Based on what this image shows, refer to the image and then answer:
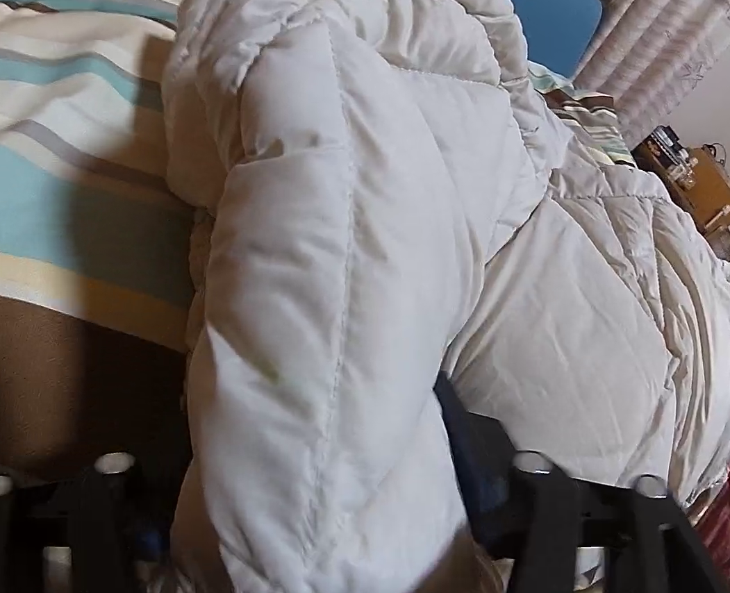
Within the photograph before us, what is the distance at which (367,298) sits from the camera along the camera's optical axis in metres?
0.08

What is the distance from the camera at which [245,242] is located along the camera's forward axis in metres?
0.08

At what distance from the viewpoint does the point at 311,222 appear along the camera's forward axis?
76 mm

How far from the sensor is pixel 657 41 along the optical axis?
3.623 ft

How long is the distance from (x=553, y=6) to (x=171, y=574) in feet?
4.69

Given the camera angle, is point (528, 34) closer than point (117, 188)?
No

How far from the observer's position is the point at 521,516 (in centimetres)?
7.0

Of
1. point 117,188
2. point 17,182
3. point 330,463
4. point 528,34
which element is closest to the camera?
point 330,463

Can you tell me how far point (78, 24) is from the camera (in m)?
0.18

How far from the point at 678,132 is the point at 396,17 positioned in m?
2.47

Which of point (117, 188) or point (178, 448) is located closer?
point (178, 448)

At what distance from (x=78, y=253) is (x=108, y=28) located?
0.570ft

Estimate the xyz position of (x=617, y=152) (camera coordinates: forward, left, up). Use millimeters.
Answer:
(1017, -723, 392)

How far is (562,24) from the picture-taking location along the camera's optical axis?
3.384ft

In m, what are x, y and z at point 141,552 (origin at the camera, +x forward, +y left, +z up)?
(0.061, 0.039, -0.048)

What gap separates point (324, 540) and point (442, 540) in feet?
0.08

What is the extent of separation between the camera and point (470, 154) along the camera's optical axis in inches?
5.35

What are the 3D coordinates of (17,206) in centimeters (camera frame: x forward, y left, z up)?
(11.0, 11.9, 3.0)

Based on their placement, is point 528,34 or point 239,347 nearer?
point 239,347

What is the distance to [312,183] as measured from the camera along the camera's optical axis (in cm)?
7.8

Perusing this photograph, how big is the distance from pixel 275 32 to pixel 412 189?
0.06 meters

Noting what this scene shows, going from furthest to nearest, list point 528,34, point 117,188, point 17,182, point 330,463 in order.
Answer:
point 528,34 → point 117,188 → point 17,182 → point 330,463
